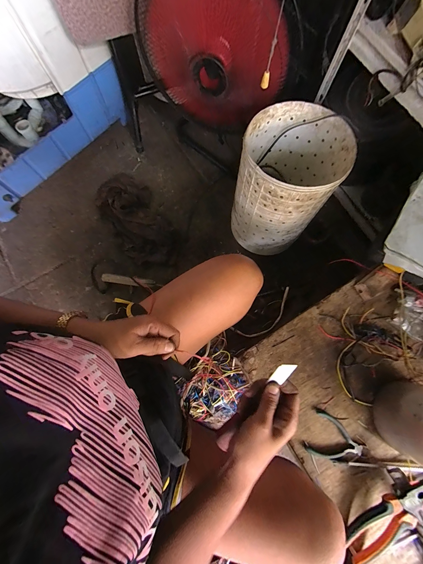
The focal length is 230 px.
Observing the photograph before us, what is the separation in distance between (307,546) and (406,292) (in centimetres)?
47.6

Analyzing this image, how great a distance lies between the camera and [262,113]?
0.56 meters

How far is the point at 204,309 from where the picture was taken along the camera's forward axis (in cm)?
46.4

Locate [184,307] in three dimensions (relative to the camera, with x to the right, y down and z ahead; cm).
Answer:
(-5.5, 5.3, 46.7)

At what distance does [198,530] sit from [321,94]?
1.06 m

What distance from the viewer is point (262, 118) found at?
56.6cm

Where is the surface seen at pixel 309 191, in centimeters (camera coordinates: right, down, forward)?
(20.9, -19.4, 49.0)

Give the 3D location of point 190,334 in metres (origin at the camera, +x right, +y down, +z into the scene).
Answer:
(-0.043, 0.108, 0.471)

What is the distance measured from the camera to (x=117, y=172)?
3.083 ft

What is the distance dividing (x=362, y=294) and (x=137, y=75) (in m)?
1.13

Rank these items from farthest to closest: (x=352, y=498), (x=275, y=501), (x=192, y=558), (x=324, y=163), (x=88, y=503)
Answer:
1. (x=324, y=163)
2. (x=352, y=498)
3. (x=275, y=501)
4. (x=192, y=558)
5. (x=88, y=503)

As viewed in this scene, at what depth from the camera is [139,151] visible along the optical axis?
38.22 inches

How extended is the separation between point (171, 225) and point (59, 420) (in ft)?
2.35

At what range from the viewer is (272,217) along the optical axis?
593mm

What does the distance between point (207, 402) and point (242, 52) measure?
1.06m

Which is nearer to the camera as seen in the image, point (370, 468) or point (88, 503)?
point (88, 503)

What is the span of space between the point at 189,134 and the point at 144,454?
1.14 m

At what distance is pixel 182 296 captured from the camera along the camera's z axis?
0.48 meters

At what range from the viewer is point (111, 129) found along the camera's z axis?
3.192 ft

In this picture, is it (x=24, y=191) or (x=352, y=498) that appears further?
(x=24, y=191)

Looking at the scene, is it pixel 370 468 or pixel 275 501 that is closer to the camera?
pixel 275 501

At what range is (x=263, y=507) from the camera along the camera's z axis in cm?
36.8

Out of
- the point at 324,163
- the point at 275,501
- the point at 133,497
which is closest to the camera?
the point at 133,497
